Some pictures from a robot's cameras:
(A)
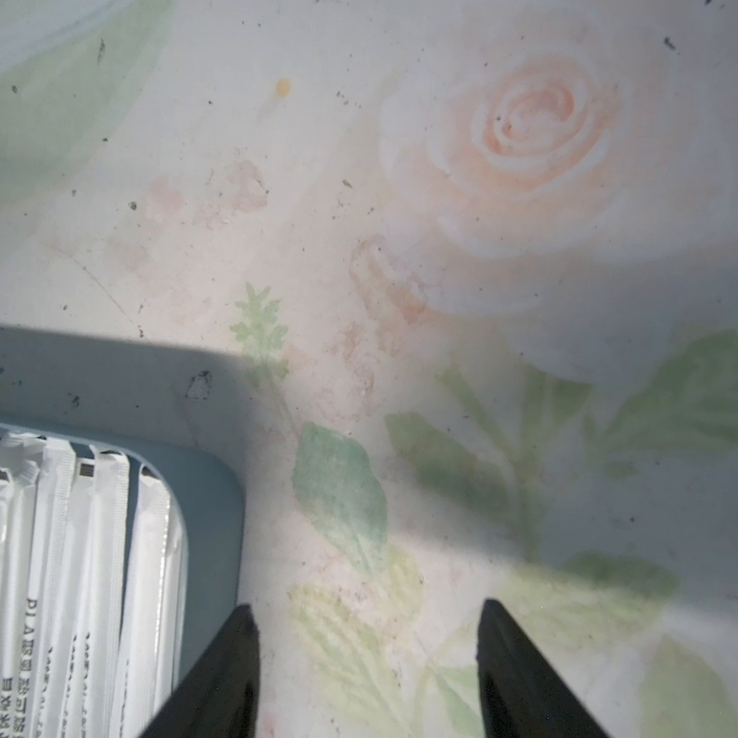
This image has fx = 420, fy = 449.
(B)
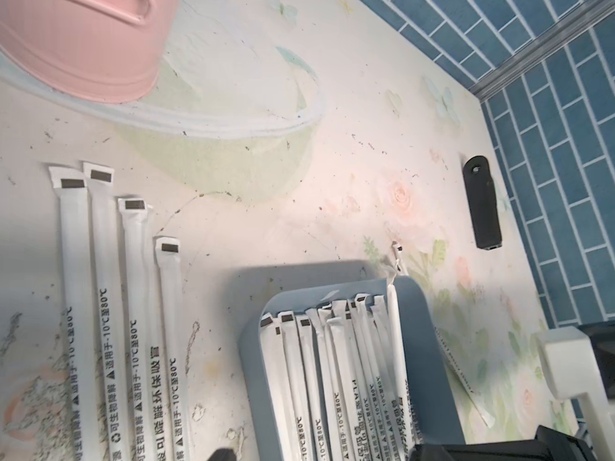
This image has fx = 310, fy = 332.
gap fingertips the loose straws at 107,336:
14.0 cm.
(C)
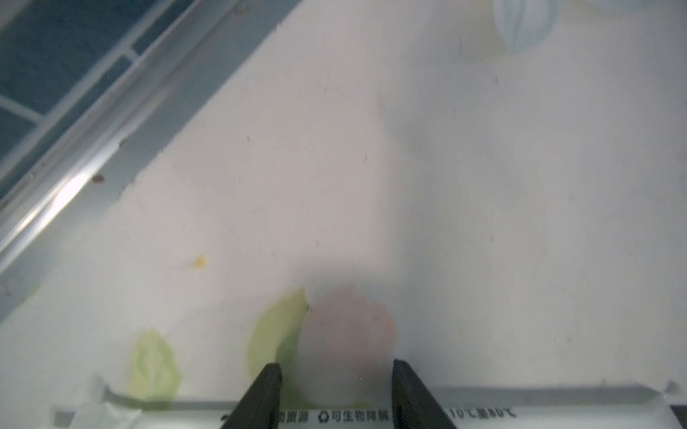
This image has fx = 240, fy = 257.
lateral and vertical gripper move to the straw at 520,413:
Right by 7.4 cm, down by 1.6 cm.
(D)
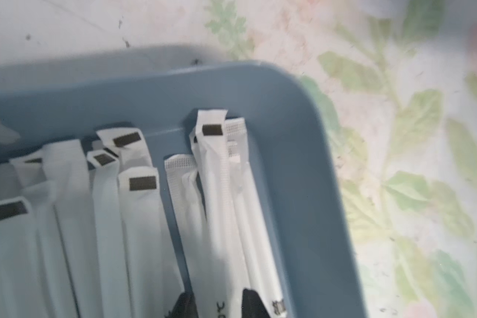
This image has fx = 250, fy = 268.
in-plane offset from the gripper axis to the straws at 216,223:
Left by 0.0 cm, up by 1.7 cm.
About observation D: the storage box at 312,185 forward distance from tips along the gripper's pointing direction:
2.0 cm.
